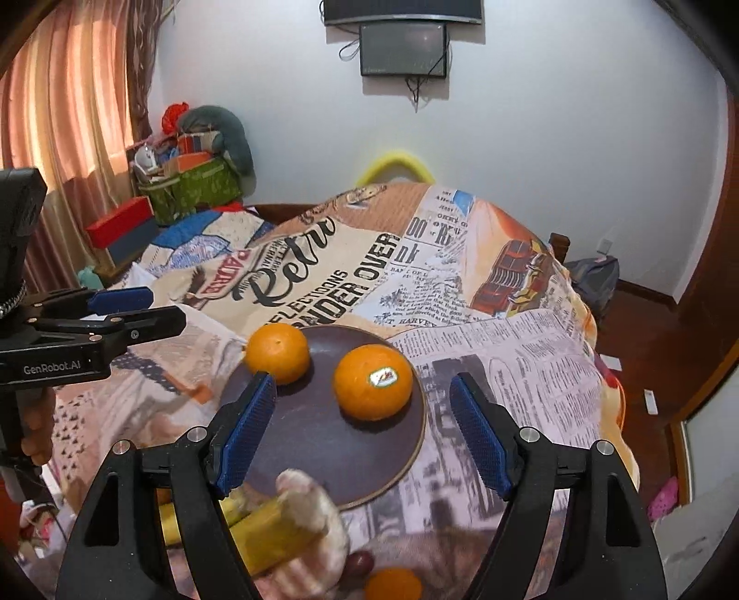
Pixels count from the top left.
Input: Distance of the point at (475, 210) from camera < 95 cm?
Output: Yep.
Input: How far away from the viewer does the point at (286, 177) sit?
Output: About 151.5 cm.
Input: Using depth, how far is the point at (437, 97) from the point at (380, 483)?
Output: About 143.5 cm.
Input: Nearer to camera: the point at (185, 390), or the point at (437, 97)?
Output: The point at (185, 390).
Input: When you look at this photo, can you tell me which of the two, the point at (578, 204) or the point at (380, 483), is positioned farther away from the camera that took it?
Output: The point at (578, 204).
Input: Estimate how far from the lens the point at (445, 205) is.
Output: About 57.4 cm.
